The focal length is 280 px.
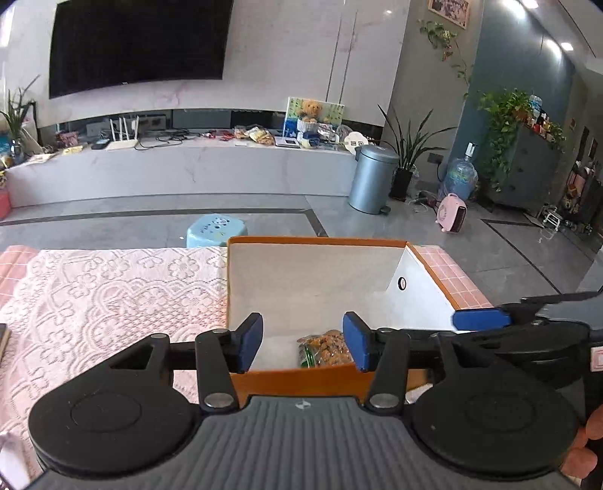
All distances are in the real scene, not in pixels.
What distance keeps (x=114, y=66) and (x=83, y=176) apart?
0.69 metres

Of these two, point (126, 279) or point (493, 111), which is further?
point (493, 111)

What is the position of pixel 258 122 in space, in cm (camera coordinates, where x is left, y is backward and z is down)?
(29.3, -172.4, -86.0)

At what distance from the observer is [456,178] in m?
2.09

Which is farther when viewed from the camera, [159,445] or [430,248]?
[430,248]

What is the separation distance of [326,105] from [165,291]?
1.68 m

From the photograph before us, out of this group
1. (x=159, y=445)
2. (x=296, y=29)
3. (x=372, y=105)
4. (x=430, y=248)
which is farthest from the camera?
(x=372, y=105)

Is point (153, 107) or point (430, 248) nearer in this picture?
point (430, 248)

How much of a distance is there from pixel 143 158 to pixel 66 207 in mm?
623

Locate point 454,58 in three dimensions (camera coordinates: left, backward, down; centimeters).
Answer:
(-121.1, -160.1, -154.3)

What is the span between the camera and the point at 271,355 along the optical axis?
0.37 metres

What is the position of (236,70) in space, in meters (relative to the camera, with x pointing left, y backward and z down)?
(0.401, -1.417, -1.100)

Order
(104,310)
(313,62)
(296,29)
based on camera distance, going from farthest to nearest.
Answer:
(313,62) → (296,29) → (104,310)

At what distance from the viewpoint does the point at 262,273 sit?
42.5 centimetres

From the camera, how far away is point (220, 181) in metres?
1.59

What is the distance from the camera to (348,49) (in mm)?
1481

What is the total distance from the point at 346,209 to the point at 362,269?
131.1 cm

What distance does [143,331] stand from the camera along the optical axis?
353 millimetres

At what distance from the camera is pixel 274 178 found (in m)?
1.67

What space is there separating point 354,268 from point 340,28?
172.8 centimetres

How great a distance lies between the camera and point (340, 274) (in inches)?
18.08

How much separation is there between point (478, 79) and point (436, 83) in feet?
1.54

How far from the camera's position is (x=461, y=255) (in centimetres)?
150.0
